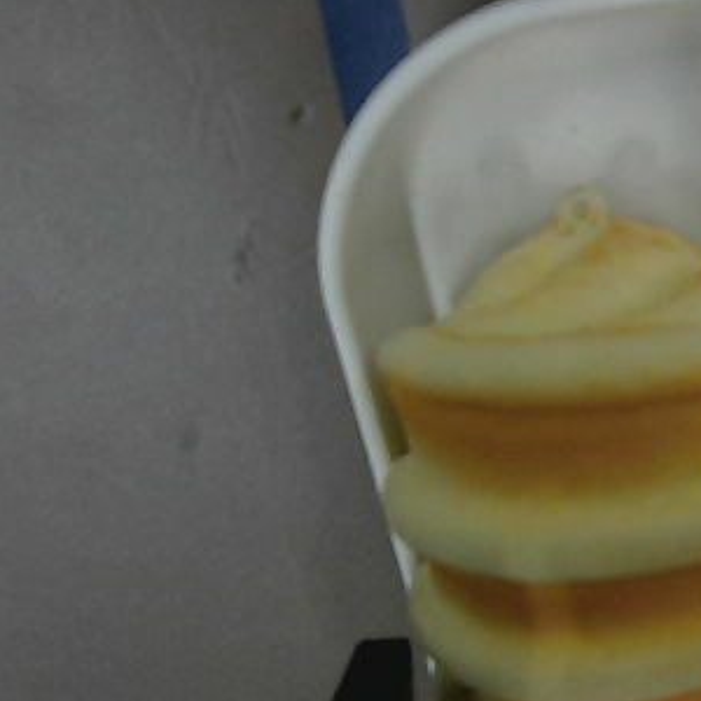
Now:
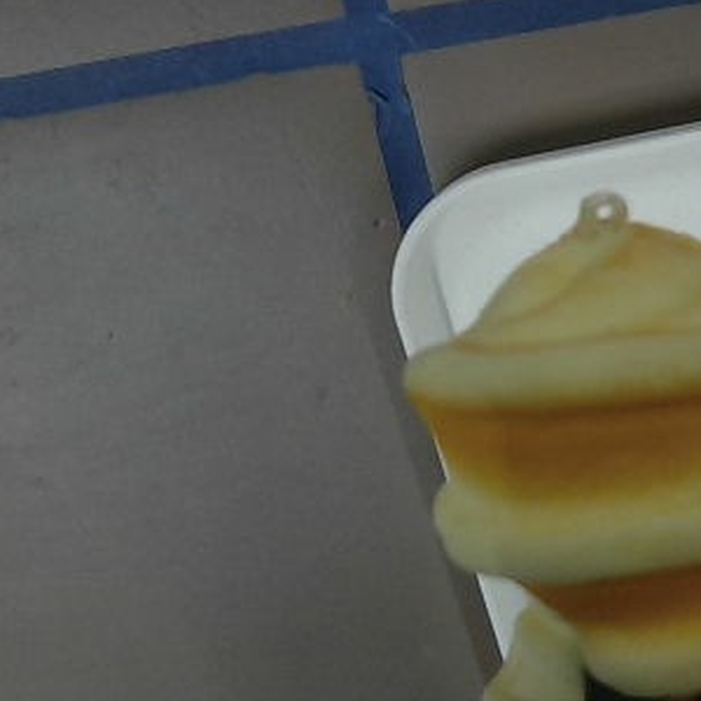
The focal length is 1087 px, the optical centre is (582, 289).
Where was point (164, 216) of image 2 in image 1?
out of view
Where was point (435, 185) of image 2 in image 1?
[413, 34]
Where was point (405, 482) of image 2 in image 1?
[338, 599]
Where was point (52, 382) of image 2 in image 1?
out of view
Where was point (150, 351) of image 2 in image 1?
out of view
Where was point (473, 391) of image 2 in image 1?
moved
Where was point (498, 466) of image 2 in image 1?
moved
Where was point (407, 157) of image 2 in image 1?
out of view
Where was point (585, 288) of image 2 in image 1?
moved
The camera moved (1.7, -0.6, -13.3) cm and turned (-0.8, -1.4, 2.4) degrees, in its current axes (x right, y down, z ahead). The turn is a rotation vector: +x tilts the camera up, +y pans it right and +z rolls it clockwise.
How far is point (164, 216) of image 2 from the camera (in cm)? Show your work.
In image 1: out of view, so can't triangulate
Estimated depth ≈ 26.7 cm
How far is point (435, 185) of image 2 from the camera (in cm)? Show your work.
In image 1: (413, 34)
Lens distortion: small
With the camera's turn undone = (413, 34) rotated by (0.8, 1.4, -2.4) degrees = (429, 26)
Disparity in y = 26 - 185 = -159 px
Pixels from centre = 26 - 289 = -263 px
Depth = (focal length · move down - pixels from centre · move ahead) / disparity = (1087 · (-0.6) - (-263) · (-13.3)) / (-159) = (-652.2 - 3497.9) / (-159) = -4150.1 / (-159) = 26.1 cm
